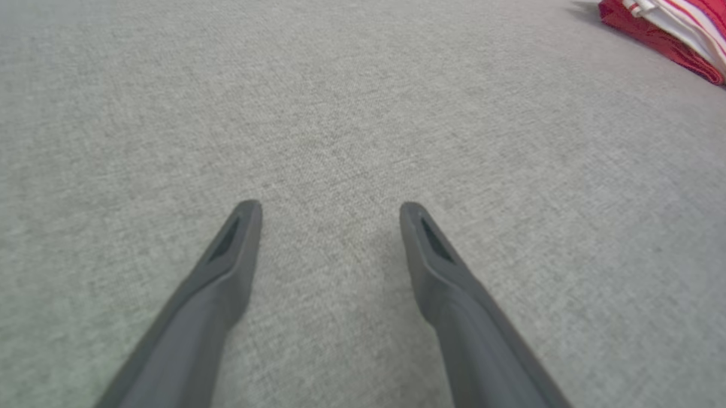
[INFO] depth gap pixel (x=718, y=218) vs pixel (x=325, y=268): 5.2 cm
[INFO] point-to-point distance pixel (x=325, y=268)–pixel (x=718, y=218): 16.4 cm
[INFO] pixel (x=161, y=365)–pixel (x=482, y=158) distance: 12.4 cm
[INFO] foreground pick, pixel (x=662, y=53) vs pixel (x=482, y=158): pixel (x=482, y=158)
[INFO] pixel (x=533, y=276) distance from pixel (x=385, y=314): 4.9 cm
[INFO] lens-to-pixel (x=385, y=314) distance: 9.6 cm
